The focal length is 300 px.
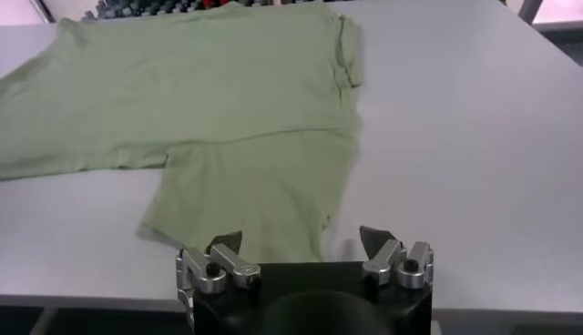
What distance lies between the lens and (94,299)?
231 millimetres

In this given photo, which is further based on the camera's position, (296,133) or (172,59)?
(172,59)

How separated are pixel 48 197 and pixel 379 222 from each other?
0.326 metres

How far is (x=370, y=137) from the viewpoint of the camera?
32.7cm

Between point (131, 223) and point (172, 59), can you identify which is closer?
point (131, 223)

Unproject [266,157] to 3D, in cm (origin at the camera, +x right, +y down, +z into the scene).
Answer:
(-2.9, -1.3, 31.1)

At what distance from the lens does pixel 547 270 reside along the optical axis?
21.6 centimetres

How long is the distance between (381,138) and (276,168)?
11.8cm

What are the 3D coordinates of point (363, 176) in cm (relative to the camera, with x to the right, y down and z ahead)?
(6.7, 0.5, 29.1)

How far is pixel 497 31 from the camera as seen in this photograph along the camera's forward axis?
1.523 feet

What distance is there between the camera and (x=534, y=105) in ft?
1.114

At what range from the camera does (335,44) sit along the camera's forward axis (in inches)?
18.56

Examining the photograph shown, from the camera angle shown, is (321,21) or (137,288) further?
(321,21)

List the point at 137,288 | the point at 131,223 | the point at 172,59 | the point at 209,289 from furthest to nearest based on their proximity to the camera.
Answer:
the point at 172,59 → the point at 131,223 → the point at 137,288 → the point at 209,289

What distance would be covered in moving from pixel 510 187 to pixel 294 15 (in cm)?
47.5

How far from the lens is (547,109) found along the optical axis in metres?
0.333

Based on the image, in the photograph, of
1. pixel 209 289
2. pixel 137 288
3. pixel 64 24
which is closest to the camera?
pixel 209 289

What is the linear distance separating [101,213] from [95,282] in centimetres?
7.1

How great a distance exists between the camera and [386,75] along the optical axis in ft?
1.332

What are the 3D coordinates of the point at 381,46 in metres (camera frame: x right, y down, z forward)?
(0.132, -0.190, 0.460)

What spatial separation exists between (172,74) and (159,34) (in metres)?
0.172

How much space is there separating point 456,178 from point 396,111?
0.364 ft

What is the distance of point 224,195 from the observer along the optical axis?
0.281 meters
